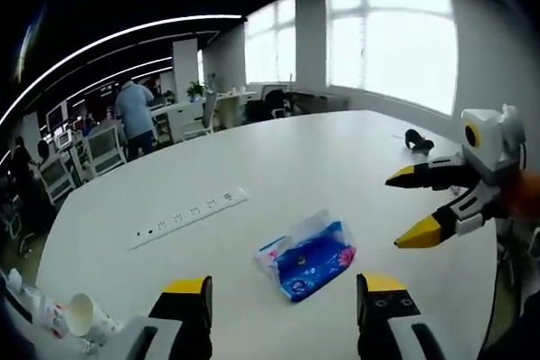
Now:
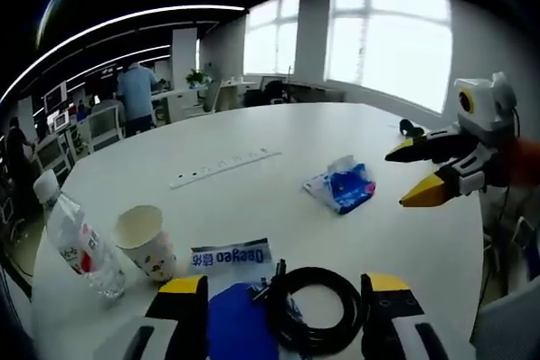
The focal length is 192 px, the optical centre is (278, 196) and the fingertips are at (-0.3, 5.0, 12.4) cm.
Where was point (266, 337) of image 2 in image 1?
out of view
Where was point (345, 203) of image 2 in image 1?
[300, 289]
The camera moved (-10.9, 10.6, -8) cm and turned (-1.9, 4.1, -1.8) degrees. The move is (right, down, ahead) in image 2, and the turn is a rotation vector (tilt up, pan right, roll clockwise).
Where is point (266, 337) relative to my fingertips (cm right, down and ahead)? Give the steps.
Same point in image 1: out of view, so can't triangulate
Estimated depth ≈ 14.8 cm
Right of the camera ≈ -1.1 cm
Down from the camera ≈ 13.6 cm
Offset = (right, down, depth) − fingertips = (-1.1, 13.6, 14.8) − (-0.3, 5.0, 12.4) = (-0.8, 8.6, 2.4) cm
Would the fingertips close on that exact spot? no
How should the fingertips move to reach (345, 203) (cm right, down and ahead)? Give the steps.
Same point in image 1: (300, 289)
Lens distortion: too large to triangulate
Estimated depth ≈ 32.3 cm
Right of the camera ≈ 11.8 cm
Down from the camera ≈ 1.3 cm
Offset = (right, down, depth) − fingertips = (11.8, 1.3, 32.3) − (-0.3, 5.0, 12.4) = (12.1, -3.7, 19.9) cm
Would the fingertips close on that exact spot? no
